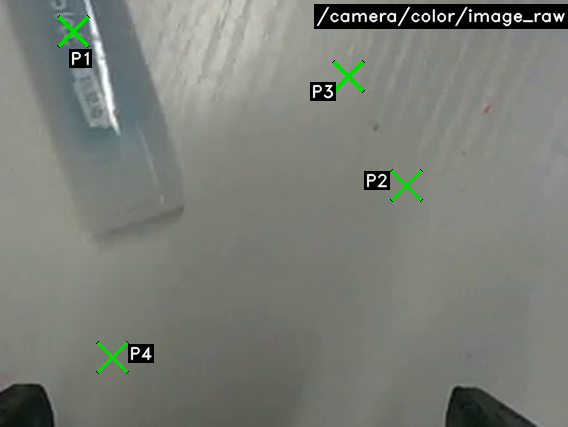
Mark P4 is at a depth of 19.3 centimeters.
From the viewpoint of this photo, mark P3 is 19.0 centimeters away.
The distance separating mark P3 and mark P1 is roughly 6.1 centimeters.
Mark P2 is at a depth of 19.4 centimeters.
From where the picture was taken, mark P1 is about 18.6 centimeters away.
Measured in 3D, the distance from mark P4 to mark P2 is 7.9 centimeters.
